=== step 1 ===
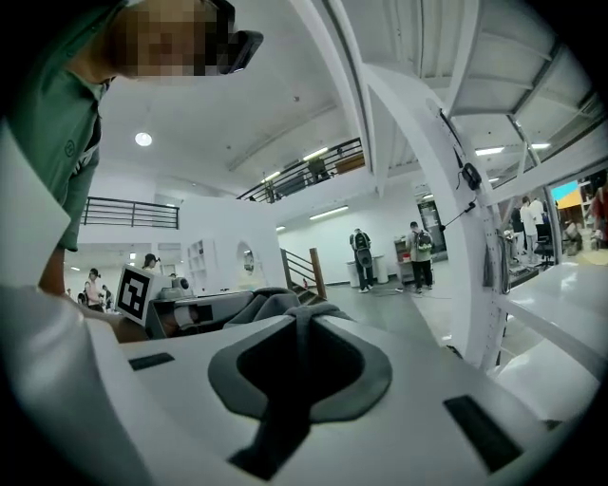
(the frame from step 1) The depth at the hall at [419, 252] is 8.7ft.
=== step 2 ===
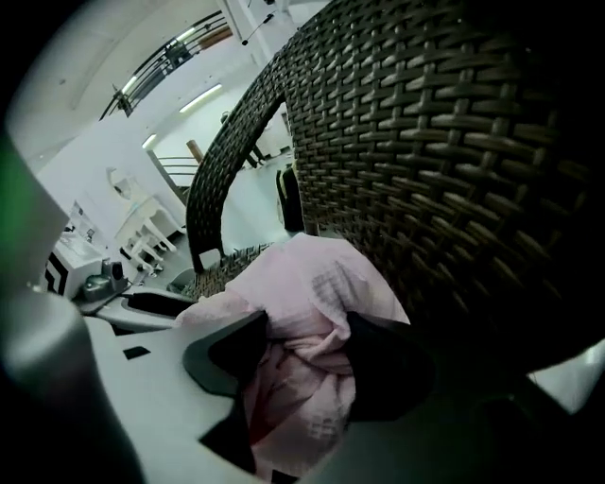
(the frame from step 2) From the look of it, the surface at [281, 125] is 10.3ft from the camera.
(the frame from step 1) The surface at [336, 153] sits 11.4ft from the camera.
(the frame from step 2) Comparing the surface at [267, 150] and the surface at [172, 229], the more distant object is the surface at [267, 150].
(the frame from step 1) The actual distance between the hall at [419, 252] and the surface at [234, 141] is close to 22.6ft.
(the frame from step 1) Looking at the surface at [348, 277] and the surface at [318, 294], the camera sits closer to the surface at [318, 294].
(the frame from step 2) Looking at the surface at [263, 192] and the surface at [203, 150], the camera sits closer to the surface at [263, 192].
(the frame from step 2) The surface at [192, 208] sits 0.8ft from the camera.
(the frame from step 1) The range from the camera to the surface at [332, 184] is 10.8ft.
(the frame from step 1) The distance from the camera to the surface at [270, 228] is 7.2ft.
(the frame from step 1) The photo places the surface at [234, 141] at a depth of 14.7ft.
